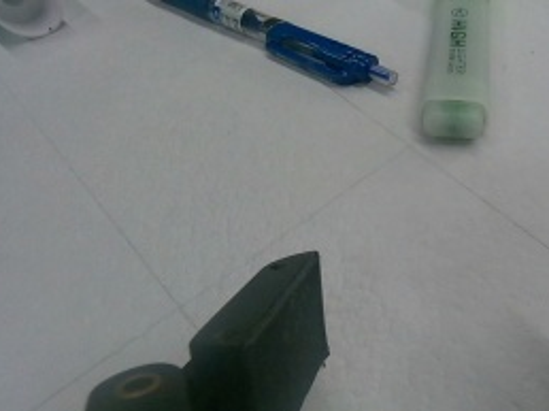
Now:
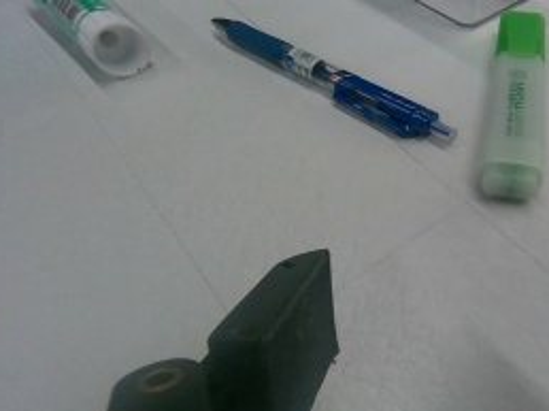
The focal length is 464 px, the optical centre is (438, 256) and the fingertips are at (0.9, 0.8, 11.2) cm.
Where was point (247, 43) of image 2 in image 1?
out of view
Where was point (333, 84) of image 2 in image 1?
[264, 33]
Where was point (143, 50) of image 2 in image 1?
[55, 7]
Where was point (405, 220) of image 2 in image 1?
[345, 167]
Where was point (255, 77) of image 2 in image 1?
[180, 32]
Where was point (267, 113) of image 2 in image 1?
[194, 68]
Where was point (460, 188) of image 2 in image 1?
[403, 132]
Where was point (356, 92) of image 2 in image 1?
[289, 40]
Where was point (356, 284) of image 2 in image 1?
[293, 235]
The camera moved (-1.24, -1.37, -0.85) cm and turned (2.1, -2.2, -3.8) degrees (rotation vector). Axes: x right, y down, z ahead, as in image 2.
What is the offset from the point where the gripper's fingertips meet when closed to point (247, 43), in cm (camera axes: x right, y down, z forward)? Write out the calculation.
Same point in image 1: out of view, so can't triangulate
Depth by eye ≈ 22.8 cm
Right of the camera ≈ -9.5 cm
Down from the camera ≈ -10.6 cm
Offset = (right, down, depth) − fingertips = (-9.5, -10.6, 22.8) − (0.9, 0.8, 11.2) = (-10.4, -11.4, 11.6) cm
Between the fingers? no
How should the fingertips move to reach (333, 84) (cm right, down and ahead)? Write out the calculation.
Same point in image 1: (264, 33)
Lens distortion: small
With the camera's turn undone = (264, 33) rotated by (-2.1, 2.2, 3.8) degrees = (301, 46)
Disparity in y = 46 − 84 = -38 px
Pixels from centre = 46 − 256 = -210 px
Depth = (focal length × move down − pixels from centre × move ahead) / disparity = (464 × (-1.37) − (-210) × (-0.85)) / (-38) = (-635.68 − 178.5) / (-38) = -814.18 / (-38) = 21.4 cm
Right of the camera = (x − centre x) × depth / focal length = (333 − 438) × 21.4 / 464 = -4.8 cm
Down from the camera = (y − centre y) × depth / focal length = (84 − 256) × 21.4 / 464 = -7.9 cm
Offset = (right, down, depth) − fingertips = (-4.8, -7.9, 21.4) − (0.9, 0.8, 11.2) = (-5.7, -8.7, 10.2) cm
Between the fingers? no
